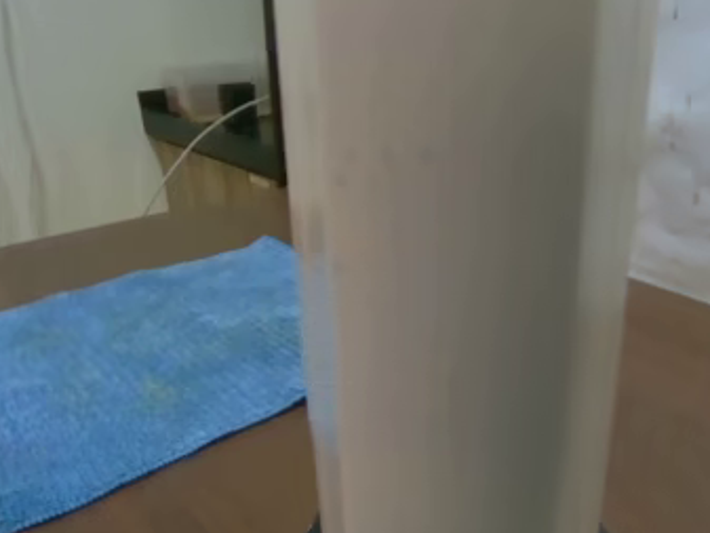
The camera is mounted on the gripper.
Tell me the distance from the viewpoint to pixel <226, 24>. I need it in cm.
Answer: It's roughly 176.6 cm from the lens.
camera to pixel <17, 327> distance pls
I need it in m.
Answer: It's about 0.579 m away.
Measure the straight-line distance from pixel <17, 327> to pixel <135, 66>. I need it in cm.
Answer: I get 120.9 cm.
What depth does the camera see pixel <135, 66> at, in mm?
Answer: It's roughly 1658 mm from the lens.
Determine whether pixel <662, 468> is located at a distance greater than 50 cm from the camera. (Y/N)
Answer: N.
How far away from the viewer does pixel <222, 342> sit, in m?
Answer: I'd say 0.518 m.
